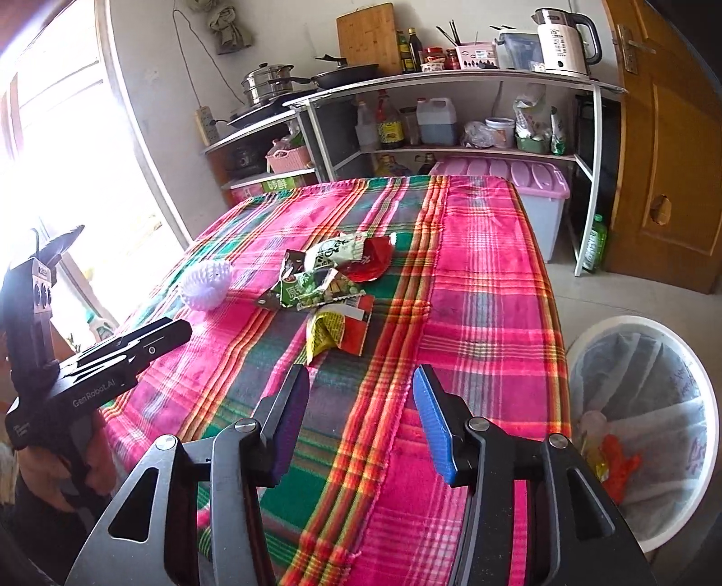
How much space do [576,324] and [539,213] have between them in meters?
0.39

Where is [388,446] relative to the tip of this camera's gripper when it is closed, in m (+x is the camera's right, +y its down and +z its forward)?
(0.016, 0.048, 0.020)

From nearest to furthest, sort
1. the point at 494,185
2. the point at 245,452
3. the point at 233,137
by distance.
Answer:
the point at 245,452 < the point at 494,185 < the point at 233,137

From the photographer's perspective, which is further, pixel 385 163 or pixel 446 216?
pixel 385 163

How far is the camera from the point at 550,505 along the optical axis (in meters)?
0.04

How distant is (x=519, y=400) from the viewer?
14.7 centimetres

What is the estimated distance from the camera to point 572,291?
0.78m

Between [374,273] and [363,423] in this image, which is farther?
[374,273]

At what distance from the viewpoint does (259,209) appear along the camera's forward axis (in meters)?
0.52

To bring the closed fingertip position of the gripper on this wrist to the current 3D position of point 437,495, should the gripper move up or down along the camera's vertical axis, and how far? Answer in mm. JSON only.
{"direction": "down", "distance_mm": 68}

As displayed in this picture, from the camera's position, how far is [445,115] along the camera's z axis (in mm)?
896

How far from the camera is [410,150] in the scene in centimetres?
106.6

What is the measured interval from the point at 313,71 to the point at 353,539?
1.67m

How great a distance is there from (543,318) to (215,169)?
1.59m

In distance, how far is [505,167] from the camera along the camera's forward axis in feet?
2.91

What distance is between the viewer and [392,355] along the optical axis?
0.654 feet

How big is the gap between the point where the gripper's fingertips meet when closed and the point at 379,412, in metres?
0.05

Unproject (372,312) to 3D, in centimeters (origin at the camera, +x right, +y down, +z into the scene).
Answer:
(1.1, 0.7, 23.7)

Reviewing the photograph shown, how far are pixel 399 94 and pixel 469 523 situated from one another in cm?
136.1

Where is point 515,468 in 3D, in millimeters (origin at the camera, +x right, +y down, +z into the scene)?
(42, 45, 57)

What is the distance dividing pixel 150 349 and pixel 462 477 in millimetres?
191

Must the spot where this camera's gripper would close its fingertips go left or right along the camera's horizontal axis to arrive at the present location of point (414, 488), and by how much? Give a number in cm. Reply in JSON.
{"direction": "right", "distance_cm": 3.0}

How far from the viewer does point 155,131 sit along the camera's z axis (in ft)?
2.88

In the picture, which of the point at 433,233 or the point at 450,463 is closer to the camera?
the point at 450,463

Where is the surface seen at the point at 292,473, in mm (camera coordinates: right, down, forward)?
(-42, 107, 148)

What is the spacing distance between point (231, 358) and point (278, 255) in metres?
0.16

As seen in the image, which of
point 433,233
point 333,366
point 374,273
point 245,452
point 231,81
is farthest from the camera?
point 231,81
